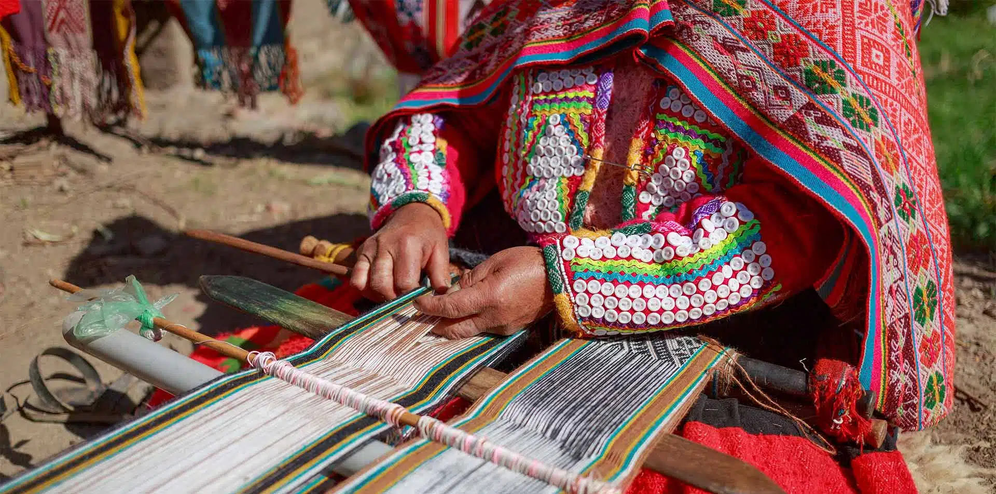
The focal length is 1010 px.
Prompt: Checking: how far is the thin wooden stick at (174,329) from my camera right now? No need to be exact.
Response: About 88 cm

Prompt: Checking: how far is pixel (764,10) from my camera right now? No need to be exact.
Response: About 92 cm

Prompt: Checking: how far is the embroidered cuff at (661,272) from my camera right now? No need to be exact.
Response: About 90 cm

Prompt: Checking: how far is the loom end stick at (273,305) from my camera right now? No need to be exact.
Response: About 97 cm

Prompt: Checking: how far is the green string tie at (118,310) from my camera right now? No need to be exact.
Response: About 89 cm

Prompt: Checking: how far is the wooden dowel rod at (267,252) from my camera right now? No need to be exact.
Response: About 111 cm

